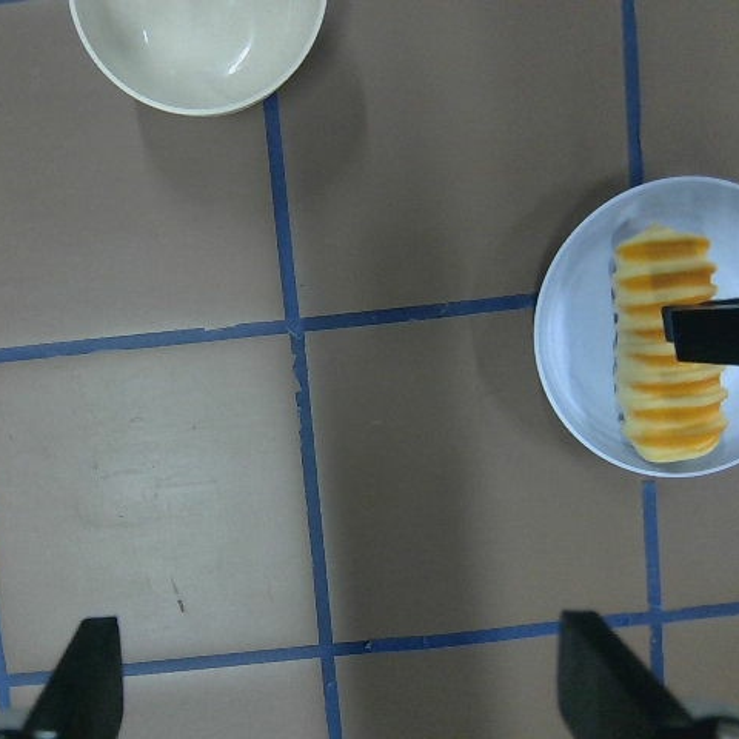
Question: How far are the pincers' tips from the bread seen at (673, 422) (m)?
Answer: 0.389

